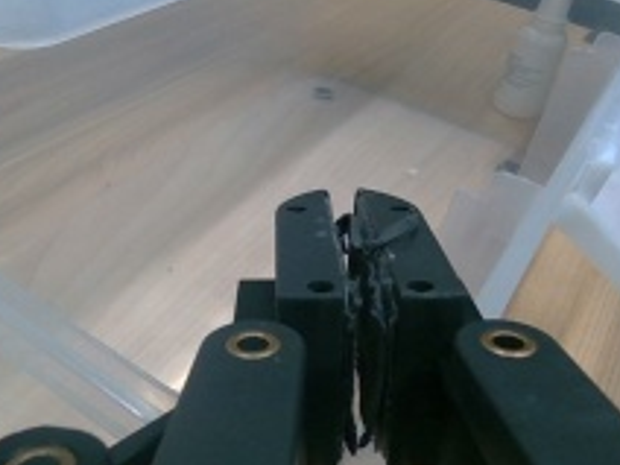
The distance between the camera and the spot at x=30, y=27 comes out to 12.9 cm.
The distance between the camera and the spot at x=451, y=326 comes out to 8.4 cm.
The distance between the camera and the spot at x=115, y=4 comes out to 14.5 cm.
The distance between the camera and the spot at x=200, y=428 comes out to 6.2 cm.
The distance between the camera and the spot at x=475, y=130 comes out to 38.2 cm.
